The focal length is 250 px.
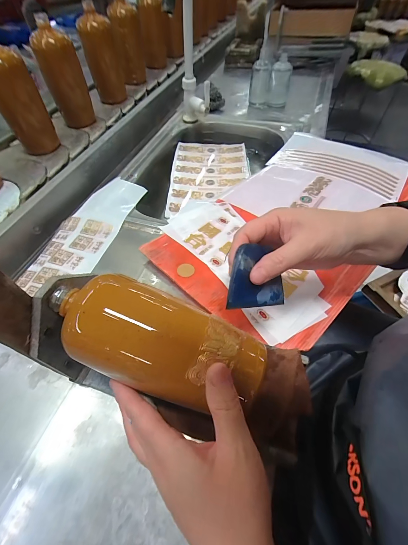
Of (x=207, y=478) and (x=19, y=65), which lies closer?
(x=207, y=478)

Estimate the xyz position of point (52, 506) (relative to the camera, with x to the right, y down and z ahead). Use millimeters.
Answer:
(-143, 221, 223)

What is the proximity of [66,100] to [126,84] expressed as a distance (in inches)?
10.22

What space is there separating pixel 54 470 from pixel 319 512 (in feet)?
0.900

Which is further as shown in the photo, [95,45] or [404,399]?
[95,45]

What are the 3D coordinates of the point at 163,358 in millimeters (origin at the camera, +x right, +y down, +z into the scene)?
(-33, 70, 197)

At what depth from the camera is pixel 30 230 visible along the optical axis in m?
0.453

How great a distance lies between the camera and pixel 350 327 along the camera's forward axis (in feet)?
1.264

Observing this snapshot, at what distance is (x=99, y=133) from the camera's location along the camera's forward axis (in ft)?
1.996

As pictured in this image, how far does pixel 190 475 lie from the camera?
0.149 m

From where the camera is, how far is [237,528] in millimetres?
135

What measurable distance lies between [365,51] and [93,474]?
9.890 feet

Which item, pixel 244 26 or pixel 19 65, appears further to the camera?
pixel 244 26

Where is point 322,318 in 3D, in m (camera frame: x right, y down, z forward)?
(0.152, 0.060, 0.319)

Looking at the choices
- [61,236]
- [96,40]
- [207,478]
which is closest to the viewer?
[207,478]

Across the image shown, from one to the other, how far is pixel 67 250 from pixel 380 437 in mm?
462

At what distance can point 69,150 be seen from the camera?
1.847 feet

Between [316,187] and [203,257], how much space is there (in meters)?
0.280

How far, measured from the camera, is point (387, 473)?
141mm

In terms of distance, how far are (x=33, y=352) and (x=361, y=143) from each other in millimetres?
2305

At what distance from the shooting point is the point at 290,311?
32.5cm

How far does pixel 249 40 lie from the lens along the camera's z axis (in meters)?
1.103

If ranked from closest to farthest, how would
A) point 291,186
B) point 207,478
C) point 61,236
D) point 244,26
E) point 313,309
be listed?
point 207,478
point 313,309
point 61,236
point 291,186
point 244,26
